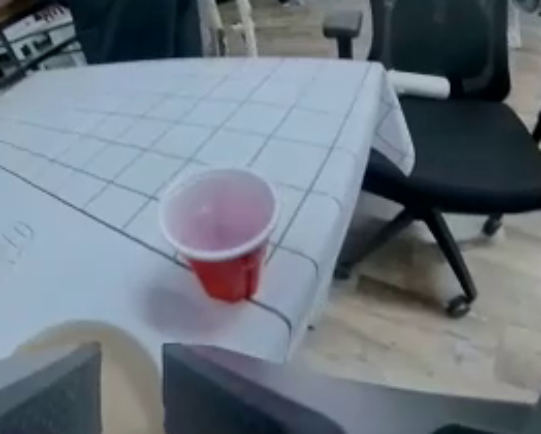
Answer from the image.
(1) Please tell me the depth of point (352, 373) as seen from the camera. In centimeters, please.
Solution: It's 91.9 cm away.
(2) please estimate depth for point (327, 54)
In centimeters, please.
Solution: Close to 240.5 cm.
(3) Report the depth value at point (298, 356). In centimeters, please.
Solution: Estimated at 94.1 cm.
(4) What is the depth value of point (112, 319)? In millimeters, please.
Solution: Close to 217 mm.
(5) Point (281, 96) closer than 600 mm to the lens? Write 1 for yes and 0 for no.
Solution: 1
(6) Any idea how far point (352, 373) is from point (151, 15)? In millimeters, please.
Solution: approx 1157 mm
